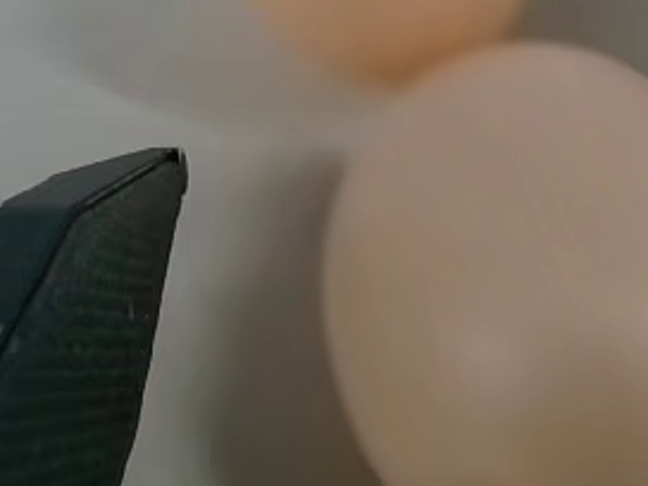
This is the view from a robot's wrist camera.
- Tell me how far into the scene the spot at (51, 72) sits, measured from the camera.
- 137 mm.
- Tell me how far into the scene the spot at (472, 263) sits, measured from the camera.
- 79 mm.
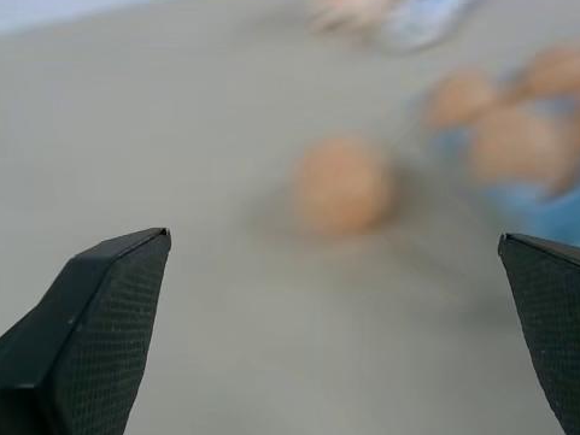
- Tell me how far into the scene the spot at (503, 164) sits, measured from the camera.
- 191 mm.
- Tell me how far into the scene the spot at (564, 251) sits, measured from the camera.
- 82 mm.
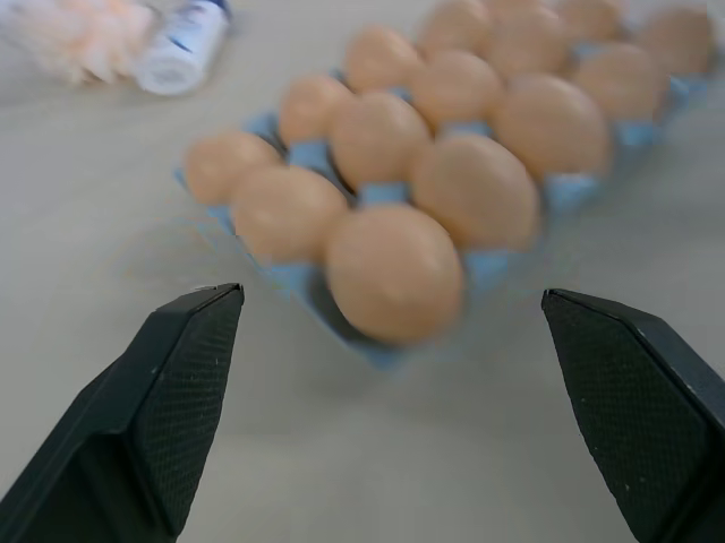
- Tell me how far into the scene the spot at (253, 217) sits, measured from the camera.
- 162 mm.
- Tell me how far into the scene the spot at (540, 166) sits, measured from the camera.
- 164 mm.
